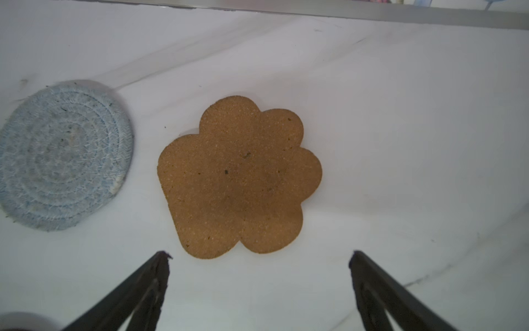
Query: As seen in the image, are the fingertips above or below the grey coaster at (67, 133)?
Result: Below.
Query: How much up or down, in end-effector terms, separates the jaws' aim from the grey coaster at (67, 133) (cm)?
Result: Up: 4.0 cm.
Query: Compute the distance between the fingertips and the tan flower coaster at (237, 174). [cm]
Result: ~6.4 cm.
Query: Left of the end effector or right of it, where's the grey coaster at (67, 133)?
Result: Left.
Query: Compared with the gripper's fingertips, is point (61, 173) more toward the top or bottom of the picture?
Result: Top.
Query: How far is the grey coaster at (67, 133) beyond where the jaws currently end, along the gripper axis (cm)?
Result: ~7.3 cm.
